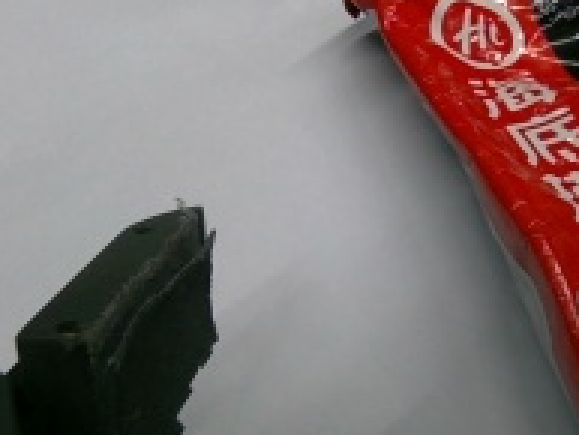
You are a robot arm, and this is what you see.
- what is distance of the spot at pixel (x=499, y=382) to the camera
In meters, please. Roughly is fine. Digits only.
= 0.13
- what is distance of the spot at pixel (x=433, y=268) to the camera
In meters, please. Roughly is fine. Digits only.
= 0.16
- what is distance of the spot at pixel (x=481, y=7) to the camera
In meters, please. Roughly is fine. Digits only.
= 0.17
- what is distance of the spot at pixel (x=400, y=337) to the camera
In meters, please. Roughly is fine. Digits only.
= 0.15
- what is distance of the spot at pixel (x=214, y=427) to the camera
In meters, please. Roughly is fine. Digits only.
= 0.14
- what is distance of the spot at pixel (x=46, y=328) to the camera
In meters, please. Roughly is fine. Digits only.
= 0.07
